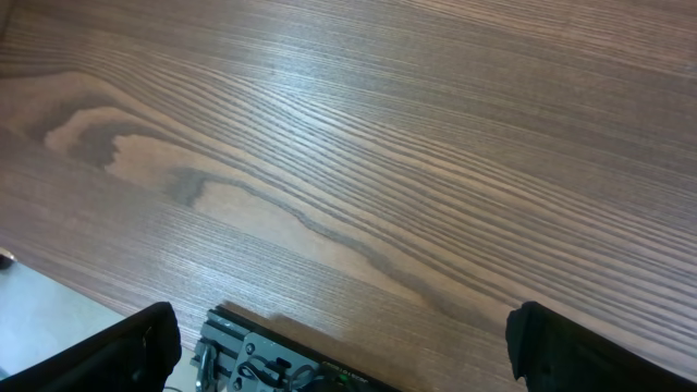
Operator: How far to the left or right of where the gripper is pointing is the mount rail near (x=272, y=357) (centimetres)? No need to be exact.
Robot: Just about 7 cm left.
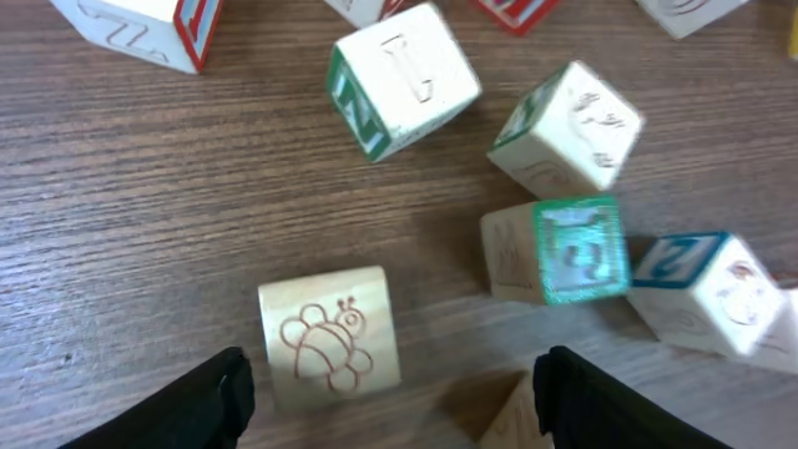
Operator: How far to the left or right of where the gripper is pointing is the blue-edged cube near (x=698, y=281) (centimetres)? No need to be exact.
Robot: Just about 10 cm right.
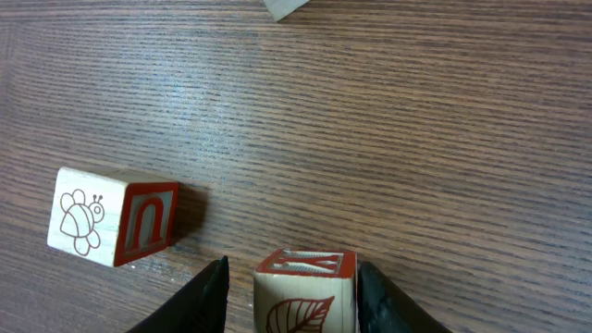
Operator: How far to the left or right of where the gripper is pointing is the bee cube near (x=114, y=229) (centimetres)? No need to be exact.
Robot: Just about 6 cm left.
